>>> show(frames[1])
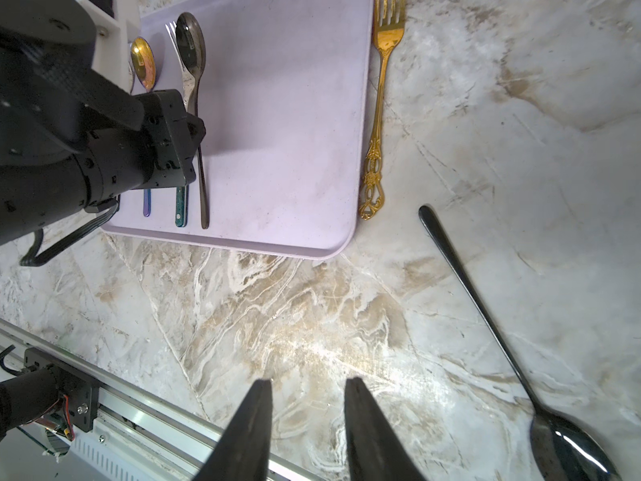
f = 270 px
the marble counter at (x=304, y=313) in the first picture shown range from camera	26.3 centimetres
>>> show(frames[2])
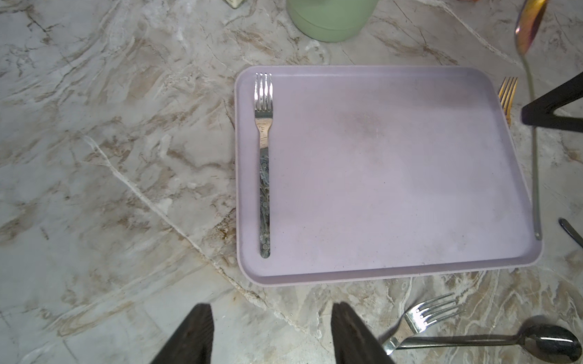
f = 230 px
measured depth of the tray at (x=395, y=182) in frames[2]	31.4 centimetres
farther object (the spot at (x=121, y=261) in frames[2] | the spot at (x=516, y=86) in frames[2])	the spot at (x=516, y=86) in frames[2]
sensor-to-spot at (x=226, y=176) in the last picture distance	28.5 centimetres
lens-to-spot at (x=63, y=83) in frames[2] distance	28.1 centimetres
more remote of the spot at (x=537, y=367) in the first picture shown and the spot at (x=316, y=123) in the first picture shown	the spot at (x=316, y=123) in the first picture shown
